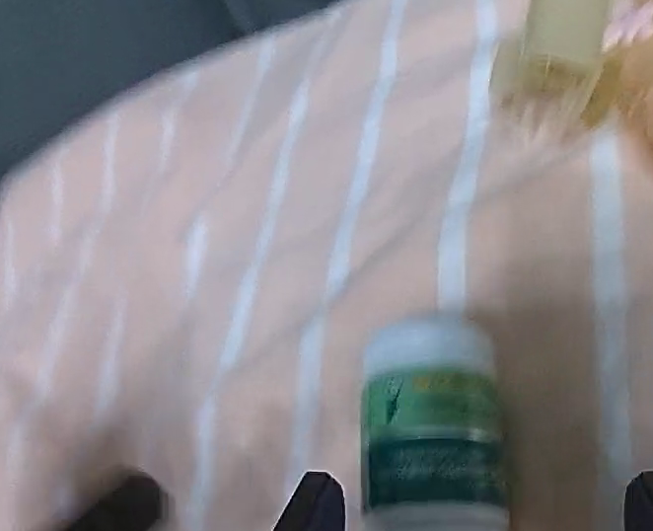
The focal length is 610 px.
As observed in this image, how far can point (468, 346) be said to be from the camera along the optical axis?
167 mm

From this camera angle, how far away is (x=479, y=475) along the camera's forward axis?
147mm

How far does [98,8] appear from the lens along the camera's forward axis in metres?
0.43

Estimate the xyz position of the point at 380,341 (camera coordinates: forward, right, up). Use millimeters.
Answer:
(175, 15, -22)

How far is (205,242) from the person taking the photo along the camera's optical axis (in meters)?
0.34

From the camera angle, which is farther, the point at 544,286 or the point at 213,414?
the point at 213,414

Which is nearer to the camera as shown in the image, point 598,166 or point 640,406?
point 640,406

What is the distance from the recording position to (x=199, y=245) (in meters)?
0.35

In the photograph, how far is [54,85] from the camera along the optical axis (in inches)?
18.44

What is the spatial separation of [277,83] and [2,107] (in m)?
0.30

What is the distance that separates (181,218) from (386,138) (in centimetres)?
14.5

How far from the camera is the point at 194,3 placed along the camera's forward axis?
0.42 m

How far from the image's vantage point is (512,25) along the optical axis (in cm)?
27.6

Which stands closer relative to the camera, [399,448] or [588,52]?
[399,448]

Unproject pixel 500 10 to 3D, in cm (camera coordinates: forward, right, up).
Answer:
(28.8, 8.3, 13.4)

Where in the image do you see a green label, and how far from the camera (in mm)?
[438,471], 147 mm

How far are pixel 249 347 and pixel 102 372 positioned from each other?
0.13m

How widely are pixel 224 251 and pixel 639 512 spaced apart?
0.878ft
